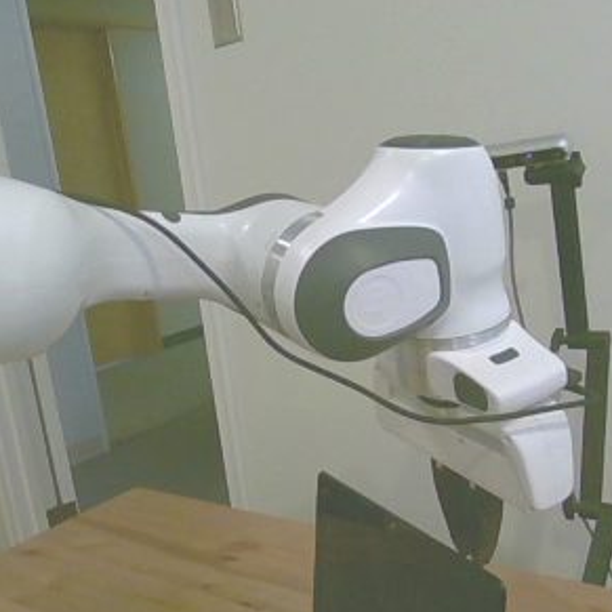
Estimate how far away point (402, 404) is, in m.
0.683
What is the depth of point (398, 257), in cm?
50.3
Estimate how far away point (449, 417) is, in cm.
63.2
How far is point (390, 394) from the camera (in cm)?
69.6
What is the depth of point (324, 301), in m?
0.505
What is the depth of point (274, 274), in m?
0.535
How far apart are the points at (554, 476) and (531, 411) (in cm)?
4.8
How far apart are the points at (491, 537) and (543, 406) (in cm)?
15.0
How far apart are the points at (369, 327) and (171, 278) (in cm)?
14.9
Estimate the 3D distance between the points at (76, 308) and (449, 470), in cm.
34.6
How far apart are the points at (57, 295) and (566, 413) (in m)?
0.343
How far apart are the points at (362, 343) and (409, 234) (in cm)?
7.3
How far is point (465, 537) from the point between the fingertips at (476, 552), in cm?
1.5
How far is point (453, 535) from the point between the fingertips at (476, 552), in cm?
2.4
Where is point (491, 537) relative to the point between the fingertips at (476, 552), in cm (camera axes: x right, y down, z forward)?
0.4, -1.8, -3.2
